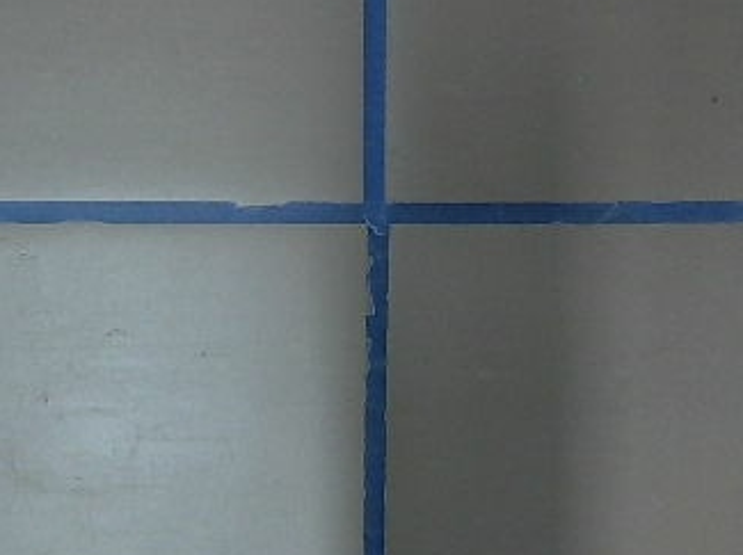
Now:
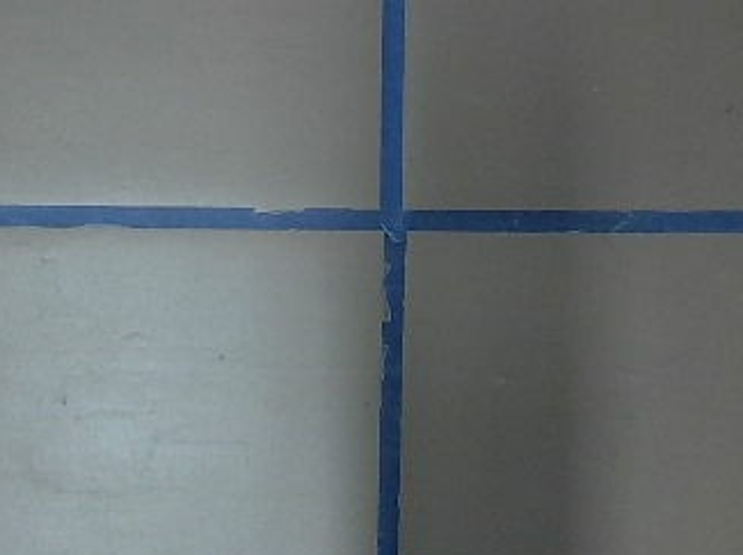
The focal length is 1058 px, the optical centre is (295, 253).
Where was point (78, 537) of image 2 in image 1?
[62, 536]
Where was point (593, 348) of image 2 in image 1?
[579, 341]
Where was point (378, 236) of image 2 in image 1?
[360, 229]
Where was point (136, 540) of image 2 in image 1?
[120, 538]
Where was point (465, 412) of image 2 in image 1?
[450, 406]
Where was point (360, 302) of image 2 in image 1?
[343, 297]
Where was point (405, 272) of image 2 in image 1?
[389, 266]
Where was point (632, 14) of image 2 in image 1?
[616, 3]
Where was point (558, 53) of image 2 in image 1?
[542, 43]
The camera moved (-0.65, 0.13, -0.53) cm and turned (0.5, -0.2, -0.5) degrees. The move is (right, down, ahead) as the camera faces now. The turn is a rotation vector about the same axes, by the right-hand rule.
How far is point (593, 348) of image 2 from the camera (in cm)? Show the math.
Match in image 1: (579, 341)
Lens distortion: small
With the camera's turn undone = (579, 341) rotated by (-0.5, 0.2, 0.5) degrees = (582, 353)
Disparity in x = 582 − 593 = -11 px
Pixels from centre = 582 − 295 = 287 px
Depth = (focal length × move right − pixels from centre × move ahead) ÷ disparity = (1058 × (-0.65) − 287 × (-0.53)) ÷ (-11) = (-687.7 − (-152.11)) ÷ (-11) = -535.59 ÷ (-11) = 48.7 cm
